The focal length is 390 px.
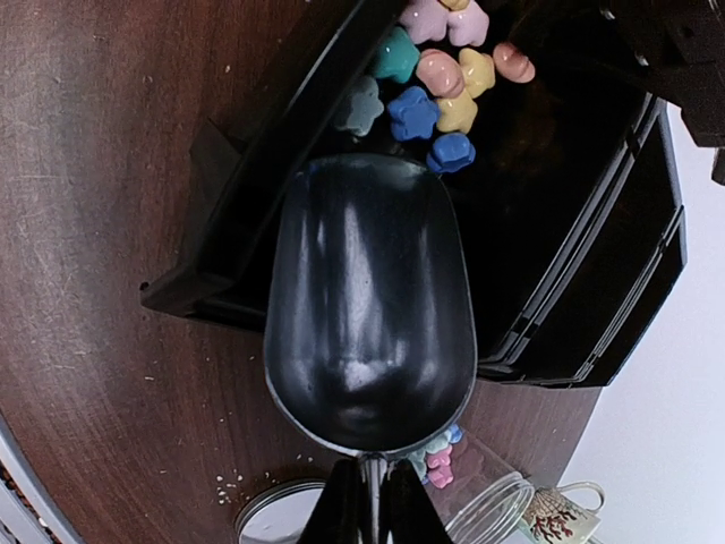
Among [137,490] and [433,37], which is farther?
[137,490]

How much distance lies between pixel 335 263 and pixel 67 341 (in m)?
0.13

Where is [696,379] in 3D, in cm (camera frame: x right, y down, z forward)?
(51.1, 17.1, 42.9)

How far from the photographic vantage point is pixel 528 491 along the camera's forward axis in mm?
222

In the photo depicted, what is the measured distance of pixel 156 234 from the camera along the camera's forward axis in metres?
0.14

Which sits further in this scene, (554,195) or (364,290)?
(554,195)

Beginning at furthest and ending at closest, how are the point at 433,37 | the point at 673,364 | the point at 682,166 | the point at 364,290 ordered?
the point at 673,364, the point at 682,166, the point at 433,37, the point at 364,290

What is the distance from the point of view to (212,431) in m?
0.18

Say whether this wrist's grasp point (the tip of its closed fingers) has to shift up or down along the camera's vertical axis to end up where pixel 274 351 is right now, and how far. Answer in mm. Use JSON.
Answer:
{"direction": "up", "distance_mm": 33}

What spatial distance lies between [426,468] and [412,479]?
168 millimetres

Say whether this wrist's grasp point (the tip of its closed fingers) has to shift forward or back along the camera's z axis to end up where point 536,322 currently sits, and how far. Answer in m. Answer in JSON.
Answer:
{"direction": "forward", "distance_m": 0.054}

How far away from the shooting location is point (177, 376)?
6.38 inches

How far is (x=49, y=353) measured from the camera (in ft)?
0.41

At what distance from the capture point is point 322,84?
0.09 metres

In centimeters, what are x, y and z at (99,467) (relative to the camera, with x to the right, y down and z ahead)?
(-14.2, 10.5, 14.9)

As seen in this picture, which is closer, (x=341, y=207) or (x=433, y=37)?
(x=341, y=207)

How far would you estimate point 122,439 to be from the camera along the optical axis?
15.4 centimetres

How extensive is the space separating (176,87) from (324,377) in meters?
0.12

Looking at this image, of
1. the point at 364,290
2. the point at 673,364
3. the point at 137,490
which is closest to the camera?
the point at 364,290

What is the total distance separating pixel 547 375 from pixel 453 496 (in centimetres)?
10.0

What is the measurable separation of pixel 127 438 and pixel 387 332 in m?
0.15

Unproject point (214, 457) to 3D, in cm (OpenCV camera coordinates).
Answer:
(-8.7, 10.6, 18.7)

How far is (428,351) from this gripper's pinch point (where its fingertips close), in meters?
0.04

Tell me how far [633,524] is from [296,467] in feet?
2.44

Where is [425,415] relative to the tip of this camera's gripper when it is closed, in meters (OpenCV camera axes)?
(0.013, -0.017, 0.001)

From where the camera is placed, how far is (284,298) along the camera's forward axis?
100 millimetres

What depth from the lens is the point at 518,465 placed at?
44.8cm
